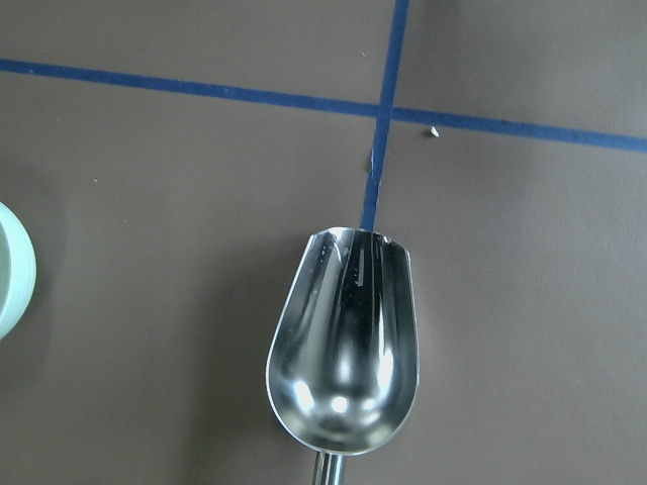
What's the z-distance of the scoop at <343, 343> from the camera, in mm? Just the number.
314
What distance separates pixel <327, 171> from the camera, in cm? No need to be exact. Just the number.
35
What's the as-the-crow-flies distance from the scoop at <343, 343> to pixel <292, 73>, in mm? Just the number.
204
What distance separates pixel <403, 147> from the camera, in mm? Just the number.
344
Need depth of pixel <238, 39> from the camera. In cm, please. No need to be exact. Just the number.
36
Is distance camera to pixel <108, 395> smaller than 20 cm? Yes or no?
no
